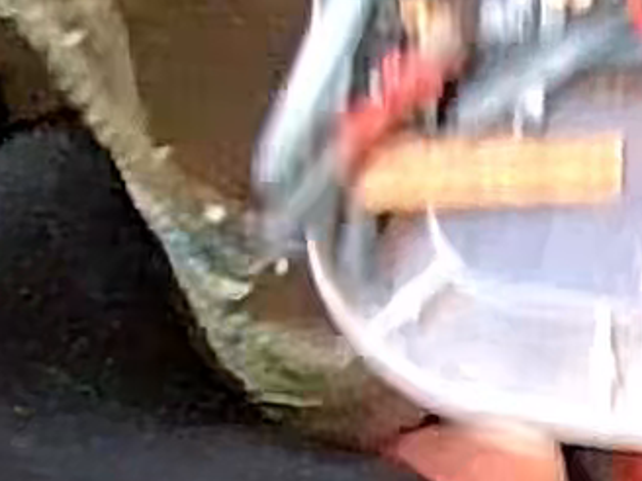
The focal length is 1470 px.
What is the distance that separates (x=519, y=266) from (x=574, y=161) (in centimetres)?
2.6

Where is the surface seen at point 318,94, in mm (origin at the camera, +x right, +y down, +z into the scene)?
(-1, -30, 304)

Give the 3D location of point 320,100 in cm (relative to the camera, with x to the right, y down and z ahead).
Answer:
(0.0, -2.9, 30.4)

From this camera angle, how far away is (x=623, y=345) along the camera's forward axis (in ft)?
1.030

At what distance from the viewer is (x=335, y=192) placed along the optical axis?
307mm

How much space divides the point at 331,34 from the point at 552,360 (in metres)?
0.084

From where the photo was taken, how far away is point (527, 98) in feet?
1.023

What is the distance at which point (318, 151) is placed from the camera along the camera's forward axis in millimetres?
304

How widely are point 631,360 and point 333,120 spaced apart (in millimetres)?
82

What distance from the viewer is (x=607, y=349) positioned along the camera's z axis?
31.4 centimetres

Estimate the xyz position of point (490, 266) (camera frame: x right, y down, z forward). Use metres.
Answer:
(0.037, 0.006, 0.316)

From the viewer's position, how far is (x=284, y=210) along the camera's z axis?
30.3cm

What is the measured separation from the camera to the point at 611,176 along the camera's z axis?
1.028 ft

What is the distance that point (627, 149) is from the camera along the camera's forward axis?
0.313 metres

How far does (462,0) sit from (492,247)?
0.176 ft

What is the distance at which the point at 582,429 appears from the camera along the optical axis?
1.015 ft
